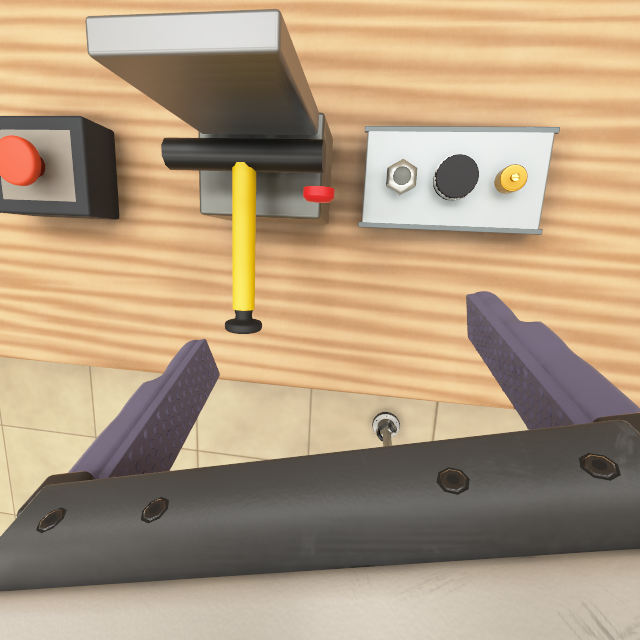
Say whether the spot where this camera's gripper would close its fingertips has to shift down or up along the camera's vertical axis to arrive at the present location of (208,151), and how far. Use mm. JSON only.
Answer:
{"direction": "up", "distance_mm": 154}

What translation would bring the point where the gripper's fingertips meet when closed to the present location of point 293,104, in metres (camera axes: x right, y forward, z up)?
(-0.026, 0.117, 0.172)

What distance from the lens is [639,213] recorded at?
1.268 feet

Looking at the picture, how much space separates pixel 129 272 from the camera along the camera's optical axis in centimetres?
48.5

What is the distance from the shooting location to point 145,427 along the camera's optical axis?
0.108 meters

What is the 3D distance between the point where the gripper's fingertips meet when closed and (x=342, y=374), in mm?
325

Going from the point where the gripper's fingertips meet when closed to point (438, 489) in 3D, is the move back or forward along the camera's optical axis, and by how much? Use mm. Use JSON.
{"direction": "back", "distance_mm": 99}

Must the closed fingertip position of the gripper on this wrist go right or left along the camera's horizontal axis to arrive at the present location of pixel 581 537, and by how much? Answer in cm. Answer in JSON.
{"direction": "right", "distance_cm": 2.7}

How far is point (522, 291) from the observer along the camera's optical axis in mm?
419

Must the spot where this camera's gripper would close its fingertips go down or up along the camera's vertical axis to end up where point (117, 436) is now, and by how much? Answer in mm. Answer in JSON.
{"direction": "down", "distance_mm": 27}

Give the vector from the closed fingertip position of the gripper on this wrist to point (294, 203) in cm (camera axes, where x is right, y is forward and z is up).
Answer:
(-3.2, 20.6, 12.6)

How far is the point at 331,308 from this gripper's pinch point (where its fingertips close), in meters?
0.304

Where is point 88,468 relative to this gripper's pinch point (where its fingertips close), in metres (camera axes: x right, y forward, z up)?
(-0.067, -0.059, -0.032)

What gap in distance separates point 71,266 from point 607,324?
694mm

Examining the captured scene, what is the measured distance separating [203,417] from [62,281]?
3.243ft

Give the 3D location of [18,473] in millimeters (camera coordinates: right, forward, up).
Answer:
(-1342, 1573, -683)

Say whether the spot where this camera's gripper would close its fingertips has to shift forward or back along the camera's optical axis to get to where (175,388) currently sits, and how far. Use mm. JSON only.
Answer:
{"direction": "back", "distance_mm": 26}

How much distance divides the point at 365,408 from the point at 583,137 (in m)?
1.047

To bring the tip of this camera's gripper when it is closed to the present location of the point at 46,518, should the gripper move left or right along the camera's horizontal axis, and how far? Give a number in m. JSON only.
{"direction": "left", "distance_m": 0.056}

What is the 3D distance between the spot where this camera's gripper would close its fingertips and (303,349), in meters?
0.322
